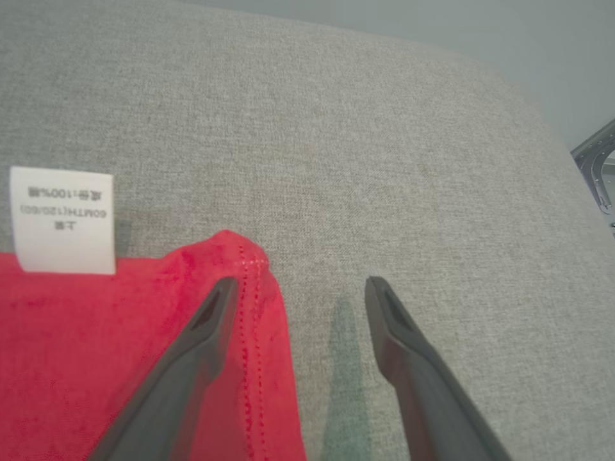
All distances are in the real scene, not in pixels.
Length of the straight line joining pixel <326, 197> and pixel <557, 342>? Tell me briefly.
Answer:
Straight line: 4.9 inches.
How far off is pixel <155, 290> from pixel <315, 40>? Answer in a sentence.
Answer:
It comes to 7.3 inches.
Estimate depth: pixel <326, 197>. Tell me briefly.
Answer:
5.6 inches.
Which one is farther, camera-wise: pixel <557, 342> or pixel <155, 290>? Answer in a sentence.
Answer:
Pixel <557, 342> is further away.
